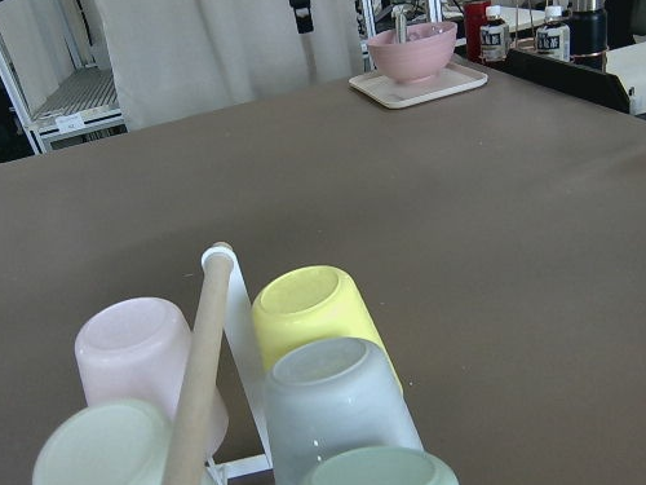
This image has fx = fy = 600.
1. Please estimate how far the spot at pixel 133,277 lies from the spot at pixel 155,323. I need it in inches. Answer in a sentence.
The distance separating the spot at pixel 133,277 and the spot at pixel 155,323 is roughly 17.2 inches.
2. Is the spot at pixel 155,281 in excess of 10 inches from the lens?
yes
3. Guess how far the spot at pixel 616,330 is from the lens. I need it in inches. Answer in a sentence.
The spot at pixel 616,330 lies at roughly 18.6 inches from the camera.
4. Along the viewing direction, how far away is the spot at pixel 591,56? I need it in inches. Answer in a sentence.
The depth of the spot at pixel 591,56 is 46.2 inches.
5. Depth of the spot at pixel 136,361 from the viewer? I need it in inches. Answer in a sentence.
Along the camera's viewing axis, the spot at pixel 136,361 is 12.1 inches out.
6. Depth estimate for the spot at pixel 512,186, please. I need it in inches. Answer in a sentence.
The depth of the spot at pixel 512,186 is 29.1 inches.
7. In this picture, how far from the camera is the spot at pixel 133,277? I need it in inches. Answer in a sentence.
Measured from the camera, the spot at pixel 133,277 is 29.0 inches away.
8. The spot at pixel 155,323 closer than 20 inches to the lens?
yes
